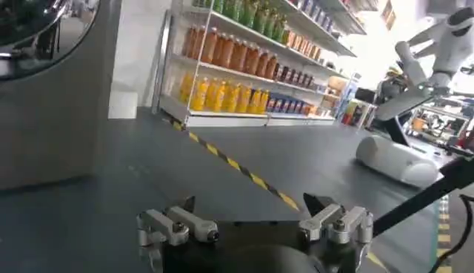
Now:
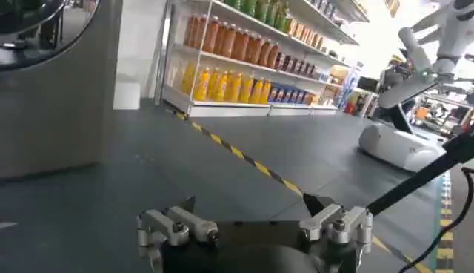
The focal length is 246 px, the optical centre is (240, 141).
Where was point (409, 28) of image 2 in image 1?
[405, 42]
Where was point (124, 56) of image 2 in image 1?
[122, 65]
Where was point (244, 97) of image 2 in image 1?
[242, 107]
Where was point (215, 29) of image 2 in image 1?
[213, 40]
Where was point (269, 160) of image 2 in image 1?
[265, 172]
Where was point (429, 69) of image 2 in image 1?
[425, 83]
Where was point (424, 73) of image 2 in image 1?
[420, 87]
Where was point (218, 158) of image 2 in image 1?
[213, 170]
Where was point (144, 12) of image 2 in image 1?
[143, 23]
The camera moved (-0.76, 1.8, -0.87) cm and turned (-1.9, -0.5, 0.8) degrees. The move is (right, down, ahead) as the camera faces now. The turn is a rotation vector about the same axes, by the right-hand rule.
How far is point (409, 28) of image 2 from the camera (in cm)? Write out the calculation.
Same point in image 1: (405, 42)
Lens distortion: small
Corrected for the turn = (405, 42) rotated by (1.9, 0.5, -0.8) degrees = (409, 29)
Parallax in y = 29 − 28 = 1 px, too small to triangulate
Estimated depth ≈ 173.4 cm
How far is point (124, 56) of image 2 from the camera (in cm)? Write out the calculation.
Same point in image 1: (122, 65)
Lens distortion: small
Corrected for the turn = (122, 65) rotated by (1.9, 0.5, -0.8) degrees = (122, 58)
Parallax in x = 122 − 124 = -2 px, too small to triangulate
Estimated depth ≈ 158.0 cm
